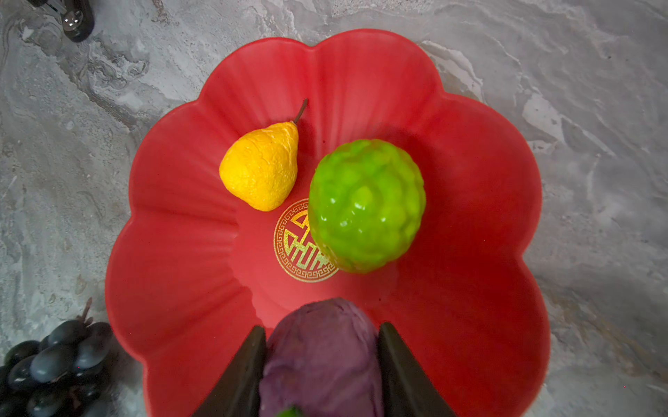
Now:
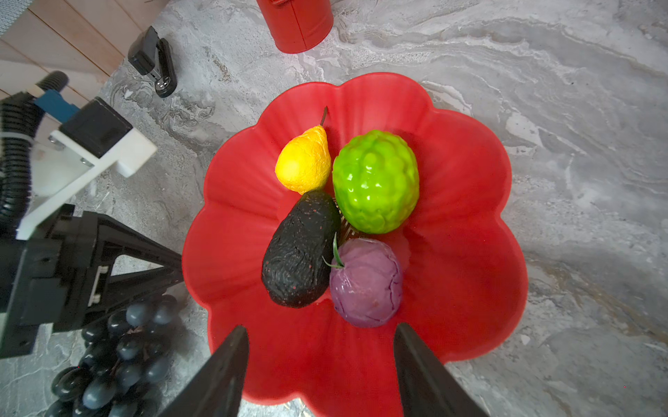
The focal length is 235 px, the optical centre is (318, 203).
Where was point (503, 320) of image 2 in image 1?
[516, 394]
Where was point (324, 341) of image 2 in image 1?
hidden
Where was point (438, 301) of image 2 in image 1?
[431, 345]
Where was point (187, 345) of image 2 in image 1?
[133, 376]
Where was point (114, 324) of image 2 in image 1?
[18, 378]
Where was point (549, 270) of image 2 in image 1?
[555, 299]
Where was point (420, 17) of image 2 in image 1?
out of view
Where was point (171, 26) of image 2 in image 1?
out of view
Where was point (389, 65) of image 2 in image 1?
[380, 15]
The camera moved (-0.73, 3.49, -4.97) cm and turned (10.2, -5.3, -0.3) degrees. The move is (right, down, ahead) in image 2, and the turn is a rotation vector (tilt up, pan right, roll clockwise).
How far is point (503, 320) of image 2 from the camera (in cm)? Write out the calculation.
Match in image 1: (516, 394)
Lens distortion: small, but non-square pixels can throw off triangulation
Estimated depth ~ 12.7 cm
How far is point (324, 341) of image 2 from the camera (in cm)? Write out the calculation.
Match in image 1: hidden, so can't triangulate
Estimated depth ~ 17.7 cm
